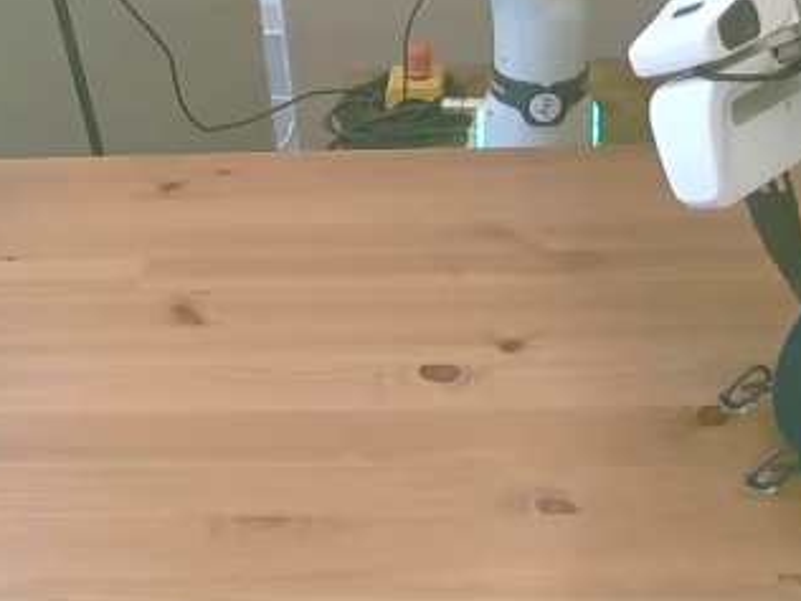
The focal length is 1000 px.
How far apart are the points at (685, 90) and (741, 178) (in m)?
0.06
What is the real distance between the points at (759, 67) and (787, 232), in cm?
10.0
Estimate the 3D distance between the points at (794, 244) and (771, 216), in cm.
2.2
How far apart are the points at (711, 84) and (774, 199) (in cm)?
8.9
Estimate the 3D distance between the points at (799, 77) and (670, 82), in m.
0.09
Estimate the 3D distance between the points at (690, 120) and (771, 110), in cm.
6.1
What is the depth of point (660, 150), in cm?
57.9
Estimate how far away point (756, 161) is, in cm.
57.1
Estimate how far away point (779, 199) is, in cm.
58.9
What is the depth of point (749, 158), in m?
0.57
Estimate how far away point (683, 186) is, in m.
0.57
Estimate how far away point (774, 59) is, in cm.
58.0
